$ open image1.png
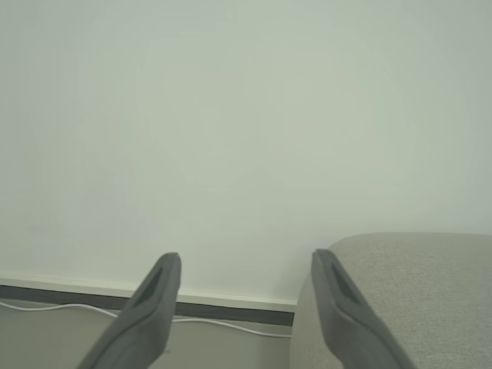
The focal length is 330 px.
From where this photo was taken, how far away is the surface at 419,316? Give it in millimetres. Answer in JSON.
{"value_mm": 294}
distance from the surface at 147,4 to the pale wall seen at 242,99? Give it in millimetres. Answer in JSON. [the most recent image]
{"value_mm": 191}
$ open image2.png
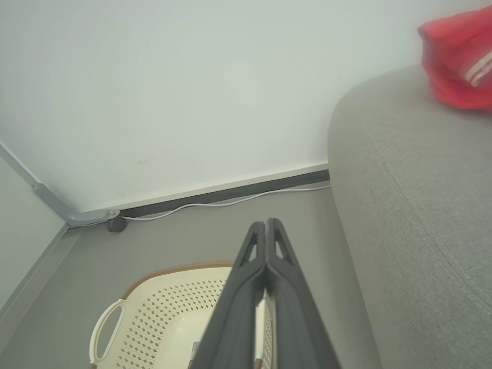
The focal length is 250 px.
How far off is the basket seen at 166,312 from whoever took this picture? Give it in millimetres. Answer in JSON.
{"value_mm": 559}
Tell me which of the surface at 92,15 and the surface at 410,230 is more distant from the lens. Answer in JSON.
{"value": "surface at 92,15"}
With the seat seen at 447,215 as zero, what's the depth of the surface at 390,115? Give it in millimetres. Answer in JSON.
{"value_mm": 143}
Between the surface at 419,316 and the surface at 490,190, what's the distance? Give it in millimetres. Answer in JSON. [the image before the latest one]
{"value_mm": 394}
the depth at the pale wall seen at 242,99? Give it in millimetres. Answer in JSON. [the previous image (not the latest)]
{"value_mm": 552}
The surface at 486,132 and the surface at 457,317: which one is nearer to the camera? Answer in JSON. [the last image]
{"value": "surface at 457,317"}
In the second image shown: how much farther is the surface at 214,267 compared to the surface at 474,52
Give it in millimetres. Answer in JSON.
{"value_mm": 253}
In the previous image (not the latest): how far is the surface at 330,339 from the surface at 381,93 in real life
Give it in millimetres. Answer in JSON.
{"value_mm": 511}
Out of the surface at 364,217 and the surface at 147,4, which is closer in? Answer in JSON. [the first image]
{"value": "surface at 147,4"}
